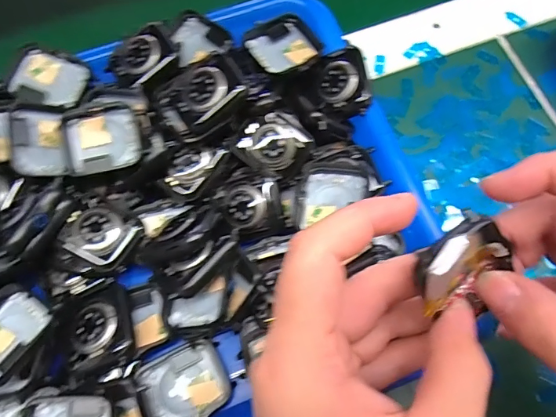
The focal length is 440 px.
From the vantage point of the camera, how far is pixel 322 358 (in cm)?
12.9

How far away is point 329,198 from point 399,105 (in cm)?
9.8

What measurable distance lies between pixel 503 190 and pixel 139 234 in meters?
0.183

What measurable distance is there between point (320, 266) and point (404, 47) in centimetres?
23.0

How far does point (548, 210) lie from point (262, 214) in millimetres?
138

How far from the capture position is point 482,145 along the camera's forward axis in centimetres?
28.1

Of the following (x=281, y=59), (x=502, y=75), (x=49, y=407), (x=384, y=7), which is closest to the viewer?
(x=49, y=407)

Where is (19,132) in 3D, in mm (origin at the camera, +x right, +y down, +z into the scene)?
(-143, -42, 245)

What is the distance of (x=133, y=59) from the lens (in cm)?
26.2

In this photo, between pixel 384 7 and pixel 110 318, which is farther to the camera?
pixel 384 7

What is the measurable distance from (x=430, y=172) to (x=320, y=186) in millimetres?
81

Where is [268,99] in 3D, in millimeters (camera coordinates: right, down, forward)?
(-5, -63, 253)

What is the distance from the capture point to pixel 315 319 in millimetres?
131

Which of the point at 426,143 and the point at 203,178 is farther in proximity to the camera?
the point at 426,143

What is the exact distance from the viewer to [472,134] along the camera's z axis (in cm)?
28.4

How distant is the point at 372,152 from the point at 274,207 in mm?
67

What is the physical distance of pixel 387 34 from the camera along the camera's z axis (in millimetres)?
312

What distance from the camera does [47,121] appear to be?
0.254 metres

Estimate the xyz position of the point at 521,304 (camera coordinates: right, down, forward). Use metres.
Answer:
(0.088, 0.035, 0.157)

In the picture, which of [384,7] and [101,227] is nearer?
[101,227]

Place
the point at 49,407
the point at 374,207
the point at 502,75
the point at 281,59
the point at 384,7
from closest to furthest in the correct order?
the point at 374,207 < the point at 49,407 < the point at 281,59 < the point at 502,75 < the point at 384,7

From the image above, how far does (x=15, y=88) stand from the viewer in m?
0.262

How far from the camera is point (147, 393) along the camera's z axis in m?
0.225
